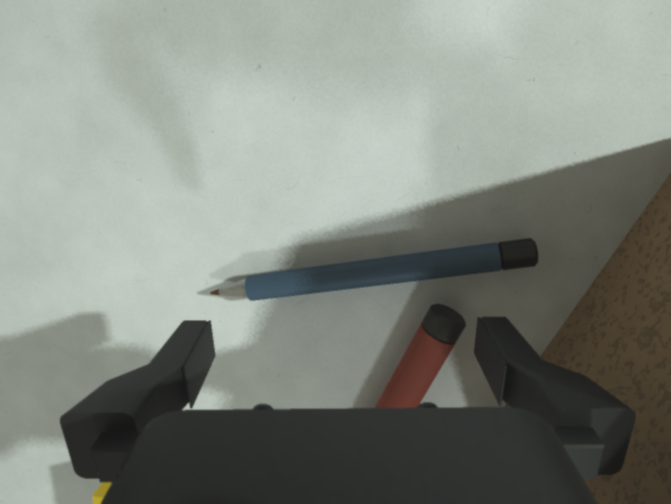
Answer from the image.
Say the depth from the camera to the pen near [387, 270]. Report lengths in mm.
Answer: 168
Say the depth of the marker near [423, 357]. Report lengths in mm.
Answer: 171
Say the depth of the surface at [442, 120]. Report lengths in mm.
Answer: 159
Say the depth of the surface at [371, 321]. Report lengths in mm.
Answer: 186
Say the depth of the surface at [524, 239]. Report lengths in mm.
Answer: 161
